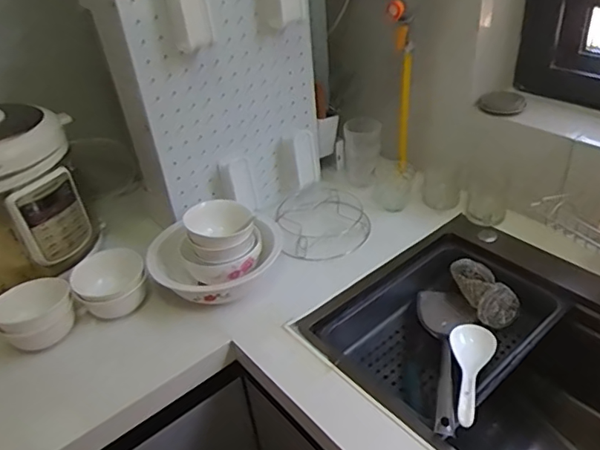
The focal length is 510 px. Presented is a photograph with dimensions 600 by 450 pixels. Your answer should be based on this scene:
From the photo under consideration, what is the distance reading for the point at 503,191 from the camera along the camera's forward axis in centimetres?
99.6

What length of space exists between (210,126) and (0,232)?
1.229 ft

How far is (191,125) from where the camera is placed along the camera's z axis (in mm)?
908

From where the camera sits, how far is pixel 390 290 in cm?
90.4

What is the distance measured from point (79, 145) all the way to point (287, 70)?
458mm

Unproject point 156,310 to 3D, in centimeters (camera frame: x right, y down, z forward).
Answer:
(-24.5, 14.6, 89.3)

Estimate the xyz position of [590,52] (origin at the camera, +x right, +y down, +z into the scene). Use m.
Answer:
(0.570, -0.338, 0.981)

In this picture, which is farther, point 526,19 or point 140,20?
point 526,19

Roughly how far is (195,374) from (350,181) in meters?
0.585

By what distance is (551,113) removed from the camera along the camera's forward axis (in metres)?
0.951

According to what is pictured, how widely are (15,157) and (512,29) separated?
3.017 feet

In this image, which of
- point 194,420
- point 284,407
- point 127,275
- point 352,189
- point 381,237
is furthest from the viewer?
point 352,189

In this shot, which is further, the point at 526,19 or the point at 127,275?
the point at 526,19

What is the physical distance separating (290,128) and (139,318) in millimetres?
468

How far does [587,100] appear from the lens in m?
1.010

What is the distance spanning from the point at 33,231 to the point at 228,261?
0.309 m

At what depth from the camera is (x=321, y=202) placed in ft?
3.512

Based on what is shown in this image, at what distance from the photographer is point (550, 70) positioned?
1.005 metres

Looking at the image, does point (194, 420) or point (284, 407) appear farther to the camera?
point (194, 420)

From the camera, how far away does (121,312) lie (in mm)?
852

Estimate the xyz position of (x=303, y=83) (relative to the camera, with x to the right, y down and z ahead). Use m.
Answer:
(0.007, -0.281, 1.021)

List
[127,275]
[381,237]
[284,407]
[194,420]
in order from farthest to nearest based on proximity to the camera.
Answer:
1. [381,237]
2. [127,275]
3. [194,420]
4. [284,407]

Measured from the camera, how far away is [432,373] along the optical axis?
819mm
